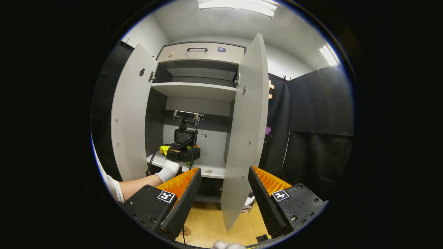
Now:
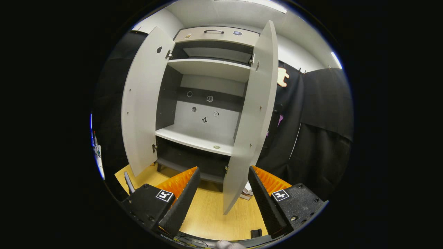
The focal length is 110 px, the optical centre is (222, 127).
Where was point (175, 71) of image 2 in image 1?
[159, 94]
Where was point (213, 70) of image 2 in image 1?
[197, 93]
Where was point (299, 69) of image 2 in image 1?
[284, 77]
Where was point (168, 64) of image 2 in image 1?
[152, 87]
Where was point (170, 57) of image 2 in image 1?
[153, 80]
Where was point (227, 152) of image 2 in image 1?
[219, 175]
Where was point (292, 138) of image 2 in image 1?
[282, 150]
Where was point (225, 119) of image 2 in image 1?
[213, 140]
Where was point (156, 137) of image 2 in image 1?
[148, 164]
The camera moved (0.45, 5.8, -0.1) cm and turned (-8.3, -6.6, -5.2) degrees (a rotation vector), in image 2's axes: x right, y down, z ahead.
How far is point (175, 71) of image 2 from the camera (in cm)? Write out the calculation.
In image 1: (159, 94)
Lens distortion: too large to triangulate
Depth ≈ 58.7 cm
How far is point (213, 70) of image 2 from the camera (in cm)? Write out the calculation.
In image 1: (197, 93)
Lens distortion: too large to triangulate
Depth ≈ 54.8 cm
